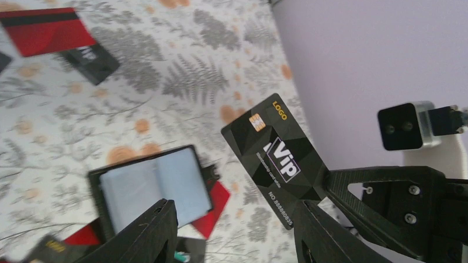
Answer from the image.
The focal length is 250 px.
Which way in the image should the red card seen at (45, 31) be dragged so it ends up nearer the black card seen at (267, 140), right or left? right
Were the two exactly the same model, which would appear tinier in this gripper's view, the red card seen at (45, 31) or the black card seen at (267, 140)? the red card
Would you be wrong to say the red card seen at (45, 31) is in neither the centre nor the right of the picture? no
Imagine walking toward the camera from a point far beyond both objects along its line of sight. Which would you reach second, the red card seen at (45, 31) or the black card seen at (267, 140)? the black card
